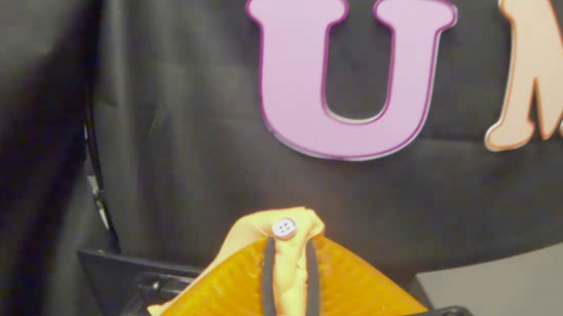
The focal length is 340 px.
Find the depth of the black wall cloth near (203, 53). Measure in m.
0.477 m
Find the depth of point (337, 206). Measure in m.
0.552 m
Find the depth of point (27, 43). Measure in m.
0.290 m
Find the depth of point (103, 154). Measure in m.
0.462 m
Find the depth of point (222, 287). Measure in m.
0.107 m
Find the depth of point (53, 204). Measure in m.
0.422 m
